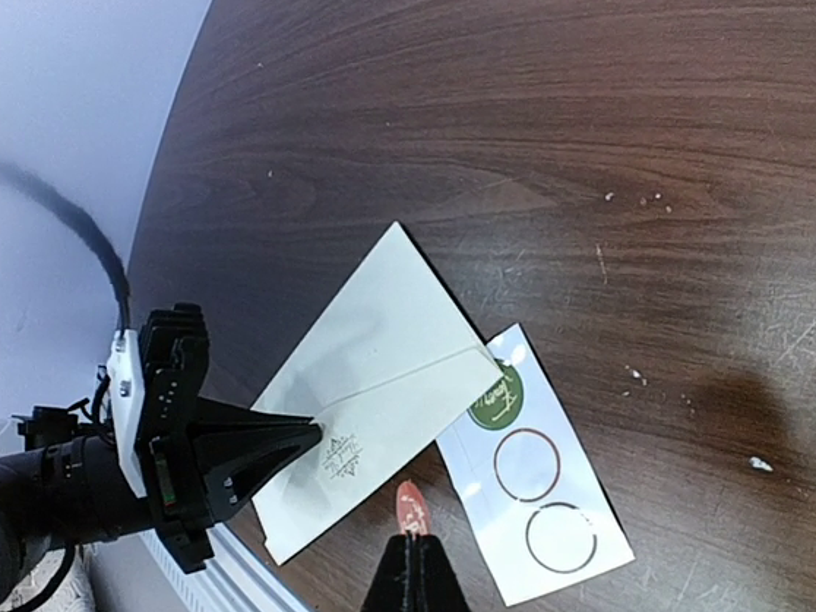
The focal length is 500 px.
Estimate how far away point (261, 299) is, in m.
0.365
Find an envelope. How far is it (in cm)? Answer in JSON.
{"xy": [391, 362], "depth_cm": 26.6}
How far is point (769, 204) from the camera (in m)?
0.150
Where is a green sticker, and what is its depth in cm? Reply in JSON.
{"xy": [497, 406], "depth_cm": 21.8}
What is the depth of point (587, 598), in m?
0.171
